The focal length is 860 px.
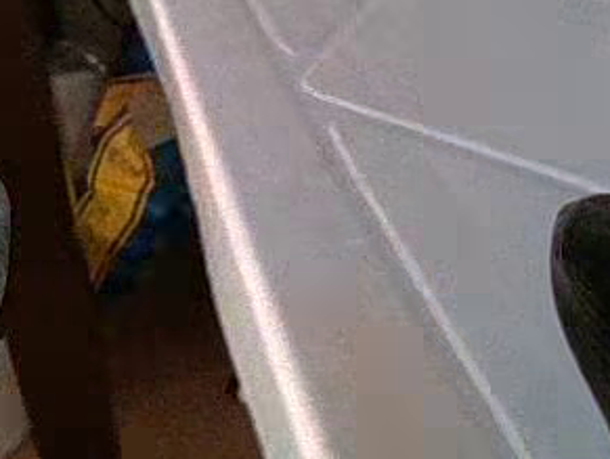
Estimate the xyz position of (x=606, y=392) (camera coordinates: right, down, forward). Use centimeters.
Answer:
(3.2, 1.7, 9.4)

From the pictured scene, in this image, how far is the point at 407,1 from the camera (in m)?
0.279

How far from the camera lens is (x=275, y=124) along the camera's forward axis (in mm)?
218

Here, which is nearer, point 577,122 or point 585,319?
point 585,319

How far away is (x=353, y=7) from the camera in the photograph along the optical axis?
275 mm

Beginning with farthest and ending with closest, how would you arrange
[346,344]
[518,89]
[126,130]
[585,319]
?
[126,130] > [518,89] > [346,344] > [585,319]

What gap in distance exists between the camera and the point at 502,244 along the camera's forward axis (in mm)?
182

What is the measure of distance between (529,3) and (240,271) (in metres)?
0.151

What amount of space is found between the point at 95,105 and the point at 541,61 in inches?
26.24

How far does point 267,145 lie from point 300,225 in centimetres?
3.3

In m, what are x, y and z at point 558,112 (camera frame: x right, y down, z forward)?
(0.065, -0.031, 0.223)

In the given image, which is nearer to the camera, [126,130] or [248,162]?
[248,162]

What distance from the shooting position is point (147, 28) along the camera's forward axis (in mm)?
300

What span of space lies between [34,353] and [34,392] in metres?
0.041

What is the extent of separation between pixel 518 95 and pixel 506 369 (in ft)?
0.323

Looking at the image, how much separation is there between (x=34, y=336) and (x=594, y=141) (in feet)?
1.476

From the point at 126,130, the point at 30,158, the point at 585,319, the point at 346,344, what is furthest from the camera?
the point at 126,130

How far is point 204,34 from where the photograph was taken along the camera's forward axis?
0.261 m

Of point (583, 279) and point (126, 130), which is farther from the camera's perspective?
point (126, 130)

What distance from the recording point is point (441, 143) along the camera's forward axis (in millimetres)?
211

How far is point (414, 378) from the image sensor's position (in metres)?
0.153

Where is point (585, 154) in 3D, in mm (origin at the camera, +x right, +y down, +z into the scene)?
(67, -18, 208)

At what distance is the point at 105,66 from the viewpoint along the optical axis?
92.9 centimetres
